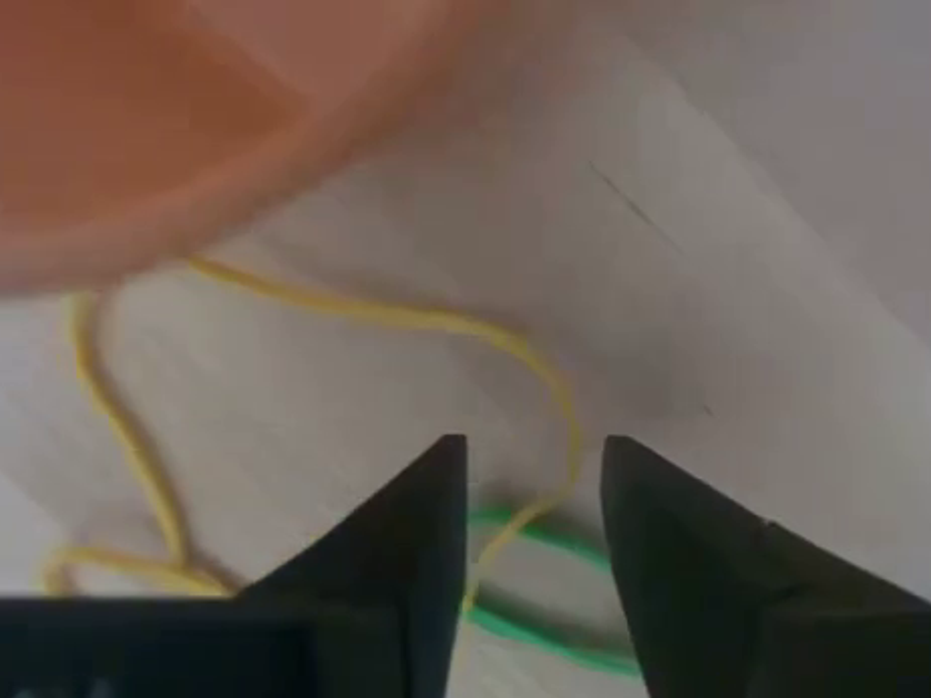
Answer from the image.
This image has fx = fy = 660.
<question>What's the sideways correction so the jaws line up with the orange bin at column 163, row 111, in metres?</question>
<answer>0.060 left</answer>
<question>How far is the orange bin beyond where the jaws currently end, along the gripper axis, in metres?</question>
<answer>0.015</answer>
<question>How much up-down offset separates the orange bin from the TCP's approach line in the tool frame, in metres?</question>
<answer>0.056 up</answer>
